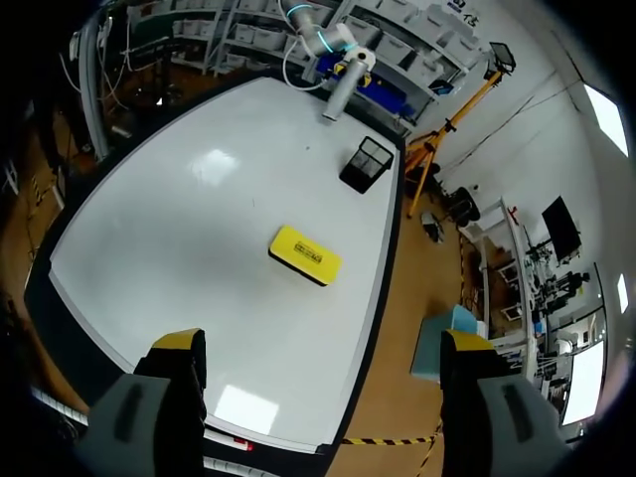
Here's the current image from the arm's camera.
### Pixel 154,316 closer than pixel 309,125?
yes

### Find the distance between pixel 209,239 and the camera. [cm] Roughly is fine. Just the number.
29

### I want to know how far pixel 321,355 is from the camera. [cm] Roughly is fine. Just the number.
28

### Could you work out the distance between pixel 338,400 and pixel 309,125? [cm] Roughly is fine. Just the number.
63

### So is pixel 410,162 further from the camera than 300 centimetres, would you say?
no

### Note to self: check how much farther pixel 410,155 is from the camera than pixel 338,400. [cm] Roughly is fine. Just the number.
151

